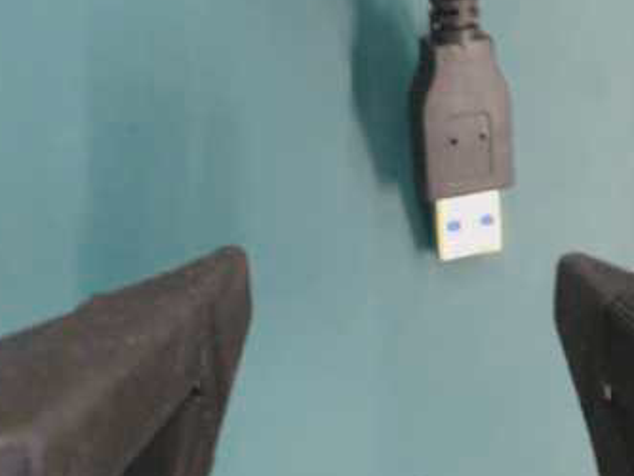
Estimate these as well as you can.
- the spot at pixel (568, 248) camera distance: 0.225 metres
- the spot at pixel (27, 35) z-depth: 0.206 metres
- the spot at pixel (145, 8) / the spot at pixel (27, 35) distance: 0.020 metres
